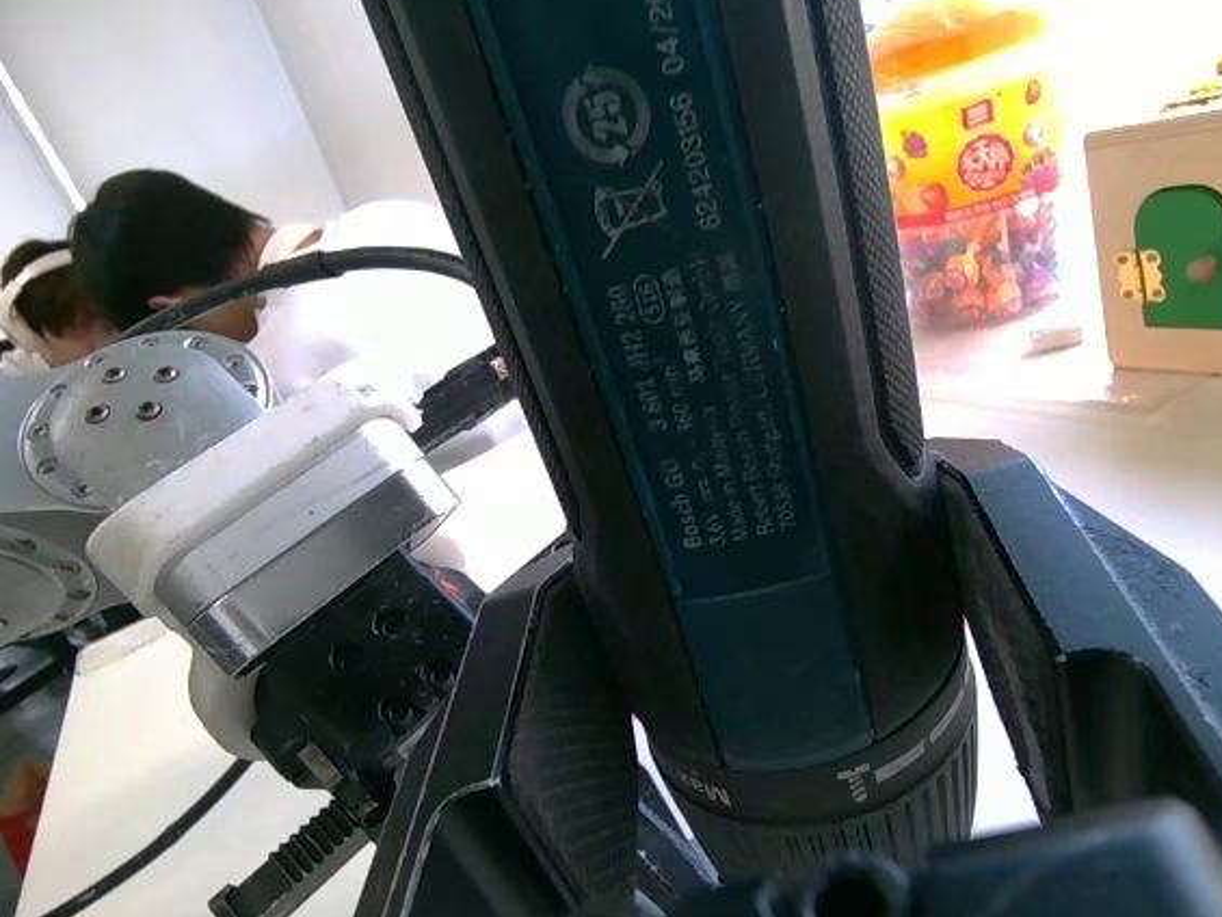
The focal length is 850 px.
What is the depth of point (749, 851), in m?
0.086
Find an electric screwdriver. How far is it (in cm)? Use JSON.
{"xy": [656, 156], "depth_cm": 5.8}
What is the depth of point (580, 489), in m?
0.071
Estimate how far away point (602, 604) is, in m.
0.077
